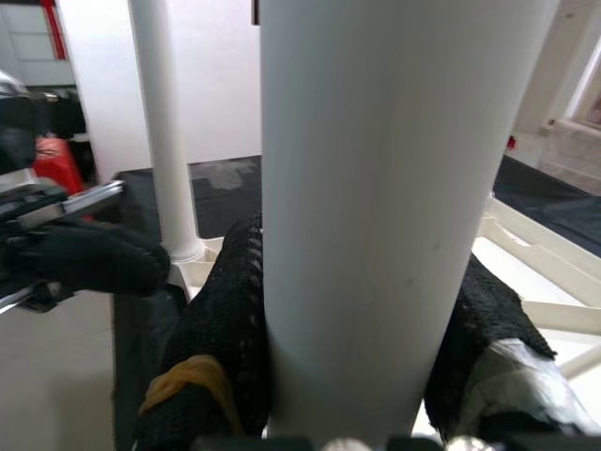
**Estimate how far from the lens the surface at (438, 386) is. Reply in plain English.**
The surface at (438, 386) sits about 0.063 metres away.

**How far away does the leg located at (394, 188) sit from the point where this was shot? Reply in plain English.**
The camera is 0.055 metres from the leg located at (394, 188).

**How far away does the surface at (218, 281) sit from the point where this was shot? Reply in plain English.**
Approximately 0.065 metres.

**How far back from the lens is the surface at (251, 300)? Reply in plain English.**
About 0.062 metres.

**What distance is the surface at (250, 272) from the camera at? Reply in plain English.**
0.065 metres, roughly.

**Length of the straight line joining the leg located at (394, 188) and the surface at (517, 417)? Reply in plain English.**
Approximately 0.039 metres.

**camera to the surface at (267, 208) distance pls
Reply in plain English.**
0.058 metres, roughly.

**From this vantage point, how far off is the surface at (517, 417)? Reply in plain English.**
The depth is 0.056 metres.

